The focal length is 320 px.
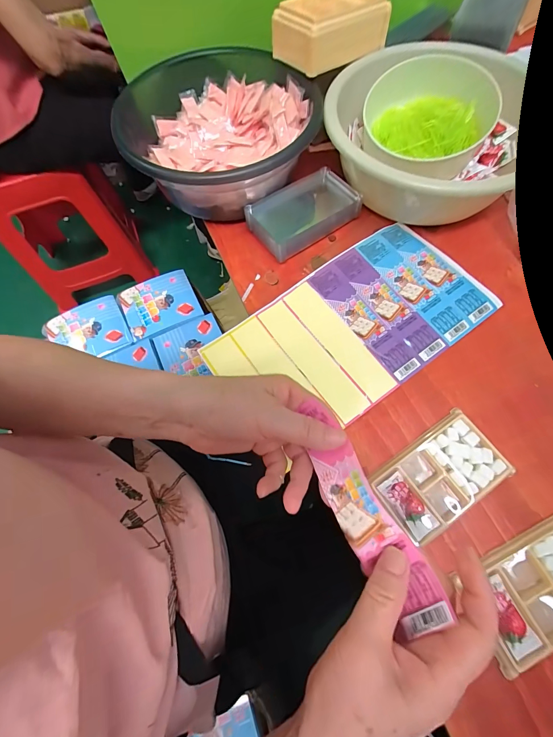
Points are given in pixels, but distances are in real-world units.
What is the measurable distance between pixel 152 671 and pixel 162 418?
0.175 metres

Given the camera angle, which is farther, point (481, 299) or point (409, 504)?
point (481, 299)

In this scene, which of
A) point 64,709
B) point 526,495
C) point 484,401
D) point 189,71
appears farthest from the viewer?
point 189,71

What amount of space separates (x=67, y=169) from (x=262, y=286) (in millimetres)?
795

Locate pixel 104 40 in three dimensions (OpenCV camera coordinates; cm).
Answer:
(-46.6, -88.9, 86.4)

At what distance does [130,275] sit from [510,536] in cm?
121.0

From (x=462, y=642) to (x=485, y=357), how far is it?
291 millimetres

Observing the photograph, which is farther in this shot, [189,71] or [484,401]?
[189,71]

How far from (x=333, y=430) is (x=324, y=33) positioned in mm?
502

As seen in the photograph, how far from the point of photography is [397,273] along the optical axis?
405 millimetres

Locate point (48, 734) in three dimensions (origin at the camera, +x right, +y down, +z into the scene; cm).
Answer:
(-10.5, 16.8, 14.7)

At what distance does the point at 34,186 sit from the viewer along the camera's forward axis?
818 mm

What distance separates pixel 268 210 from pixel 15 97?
0.675 meters

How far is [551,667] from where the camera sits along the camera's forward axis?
0.891 feet

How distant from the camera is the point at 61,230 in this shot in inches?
51.02

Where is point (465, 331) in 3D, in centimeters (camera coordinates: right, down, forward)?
(22.6, -4.4, 38.2)

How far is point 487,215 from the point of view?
0.433 m

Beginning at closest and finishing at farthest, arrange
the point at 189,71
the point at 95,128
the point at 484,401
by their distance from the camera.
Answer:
the point at 484,401
the point at 189,71
the point at 95,128

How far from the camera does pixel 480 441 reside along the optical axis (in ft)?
1.077

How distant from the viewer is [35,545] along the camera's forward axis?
181 mm

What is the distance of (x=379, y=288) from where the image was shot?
0.400 m

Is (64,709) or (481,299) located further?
(481,299)

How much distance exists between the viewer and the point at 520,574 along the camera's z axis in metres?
0.287
